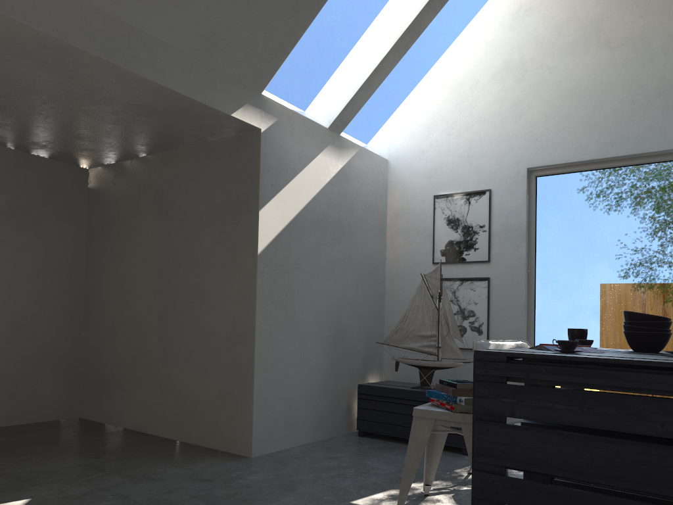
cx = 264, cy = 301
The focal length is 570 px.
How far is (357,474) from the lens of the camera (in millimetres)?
3373

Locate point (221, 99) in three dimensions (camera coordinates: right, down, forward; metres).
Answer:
(-0.25, -1.21, 3.45)

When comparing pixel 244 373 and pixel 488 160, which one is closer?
pixel 244 373

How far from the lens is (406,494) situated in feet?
8.73

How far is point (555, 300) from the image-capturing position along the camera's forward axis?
4.33m

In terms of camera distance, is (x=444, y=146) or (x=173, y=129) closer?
(x=173, y=129)

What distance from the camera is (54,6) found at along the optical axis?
2597 mm

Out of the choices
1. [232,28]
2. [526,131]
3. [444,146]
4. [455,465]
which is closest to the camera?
[232,28]

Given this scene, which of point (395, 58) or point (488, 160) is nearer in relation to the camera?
point (395, 58)

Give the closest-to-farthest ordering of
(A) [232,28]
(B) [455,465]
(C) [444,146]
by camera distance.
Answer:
1. (A) [232,28]
2. (B) [455,465]
3. (C) [444,146]

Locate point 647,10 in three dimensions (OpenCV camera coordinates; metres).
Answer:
(2.65, -2.00, 3.96)

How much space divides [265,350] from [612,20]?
3423 millimetres

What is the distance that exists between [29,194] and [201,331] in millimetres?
1826

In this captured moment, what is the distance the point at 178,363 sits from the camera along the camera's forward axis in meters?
4.14

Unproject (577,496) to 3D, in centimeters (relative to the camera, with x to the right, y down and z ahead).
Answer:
(110, 69, 205)

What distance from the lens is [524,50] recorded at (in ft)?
14.6

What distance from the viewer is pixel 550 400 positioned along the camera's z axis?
212cm

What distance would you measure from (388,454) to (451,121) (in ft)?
9.16

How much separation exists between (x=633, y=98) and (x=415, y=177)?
1.63 metres

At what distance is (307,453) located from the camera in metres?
3.87

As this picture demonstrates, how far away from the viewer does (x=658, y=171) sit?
13.0 feet

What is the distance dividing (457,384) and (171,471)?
167cm

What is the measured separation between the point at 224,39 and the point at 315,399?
2.49 m
